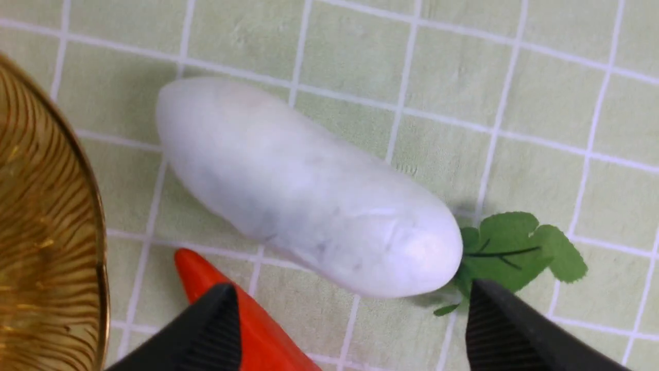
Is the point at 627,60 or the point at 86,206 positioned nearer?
the point at 86,206

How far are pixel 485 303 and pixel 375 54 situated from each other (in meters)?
0.13

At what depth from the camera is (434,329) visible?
0.705ft

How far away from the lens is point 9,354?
18.3 centimetres

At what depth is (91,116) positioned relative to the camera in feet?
0.62

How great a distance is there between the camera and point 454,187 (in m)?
0.21

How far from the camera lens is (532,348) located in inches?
3.29

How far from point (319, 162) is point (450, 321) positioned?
4.14 inches

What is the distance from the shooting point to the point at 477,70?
20.7 cm

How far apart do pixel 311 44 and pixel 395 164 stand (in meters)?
0.06

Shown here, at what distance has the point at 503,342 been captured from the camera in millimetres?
95

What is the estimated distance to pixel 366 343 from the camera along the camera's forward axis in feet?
0.69

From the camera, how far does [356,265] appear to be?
0.16 meters

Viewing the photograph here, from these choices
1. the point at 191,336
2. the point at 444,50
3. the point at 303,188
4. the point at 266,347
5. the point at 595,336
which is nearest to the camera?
the point at 191,336

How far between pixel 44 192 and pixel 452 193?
0.16 metres

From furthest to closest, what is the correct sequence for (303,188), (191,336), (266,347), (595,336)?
(595,336), (266,347), (303,188), (191,336)

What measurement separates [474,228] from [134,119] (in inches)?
6.00

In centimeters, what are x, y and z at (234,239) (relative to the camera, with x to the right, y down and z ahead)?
(-4.5, 2.0, 20.1)

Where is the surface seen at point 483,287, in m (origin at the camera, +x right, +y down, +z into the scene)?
(0.033, 0.021, 0.107)

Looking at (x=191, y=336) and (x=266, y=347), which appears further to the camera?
(x=266, y=347)

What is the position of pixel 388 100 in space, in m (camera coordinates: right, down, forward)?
(0.022, -0.041, 0.204)

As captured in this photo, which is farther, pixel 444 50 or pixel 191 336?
pixel 444 50

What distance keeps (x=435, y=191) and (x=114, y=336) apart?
151 mm
